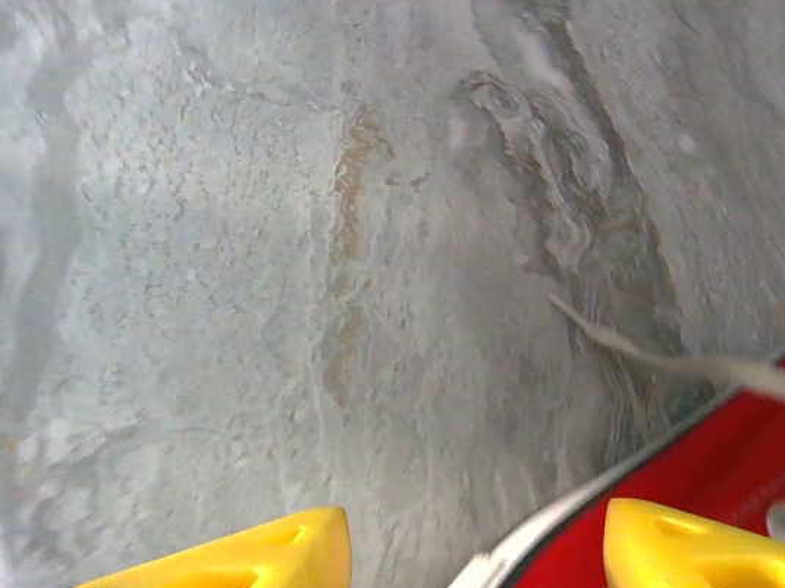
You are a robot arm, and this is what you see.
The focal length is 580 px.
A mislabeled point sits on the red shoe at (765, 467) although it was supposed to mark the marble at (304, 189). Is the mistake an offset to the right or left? Right.
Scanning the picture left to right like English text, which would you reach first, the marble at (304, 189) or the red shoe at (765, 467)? The marble.
